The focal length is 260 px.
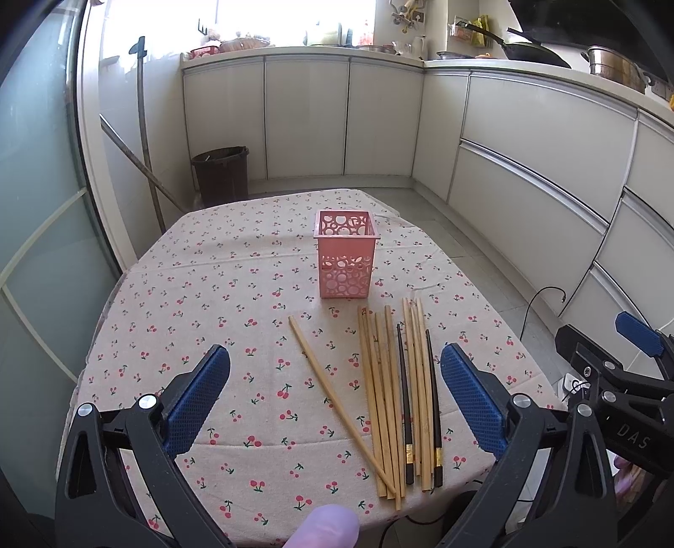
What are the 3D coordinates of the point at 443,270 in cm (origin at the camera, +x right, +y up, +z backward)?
(18.5, 0.8, -42.3)

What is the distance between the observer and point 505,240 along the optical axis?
0.78m

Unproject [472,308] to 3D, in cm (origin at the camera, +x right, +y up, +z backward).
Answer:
(20.3, -5.0, -35.2)

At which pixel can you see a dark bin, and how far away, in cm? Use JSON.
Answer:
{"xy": [220, 173], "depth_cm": 91.2}

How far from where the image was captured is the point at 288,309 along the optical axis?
343 mm

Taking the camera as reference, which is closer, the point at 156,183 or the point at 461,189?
the point at 156,183

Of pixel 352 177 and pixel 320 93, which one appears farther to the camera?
pixel 352 177

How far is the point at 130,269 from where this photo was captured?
0.39 m

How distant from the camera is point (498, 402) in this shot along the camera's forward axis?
6.4 centimetres

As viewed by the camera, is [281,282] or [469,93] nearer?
[281,282]

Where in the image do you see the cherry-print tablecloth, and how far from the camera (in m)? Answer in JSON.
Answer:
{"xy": [210, 295], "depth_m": 0.354}

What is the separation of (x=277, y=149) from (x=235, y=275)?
99.6cm

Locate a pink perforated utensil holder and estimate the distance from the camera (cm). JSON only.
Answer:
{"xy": [346, 254], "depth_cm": 31.5}

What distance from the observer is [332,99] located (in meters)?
1.04

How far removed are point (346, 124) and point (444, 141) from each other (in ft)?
1.61

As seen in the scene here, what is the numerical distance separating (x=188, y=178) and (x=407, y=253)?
111.2 cm

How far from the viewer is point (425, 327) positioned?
32.6 cm

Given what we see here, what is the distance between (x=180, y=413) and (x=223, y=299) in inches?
12.16

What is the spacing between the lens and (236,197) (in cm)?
102.3

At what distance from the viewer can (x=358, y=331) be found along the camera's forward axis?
12.56 inches

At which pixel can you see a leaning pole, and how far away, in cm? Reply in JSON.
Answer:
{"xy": [145, 139], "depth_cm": 49.3}
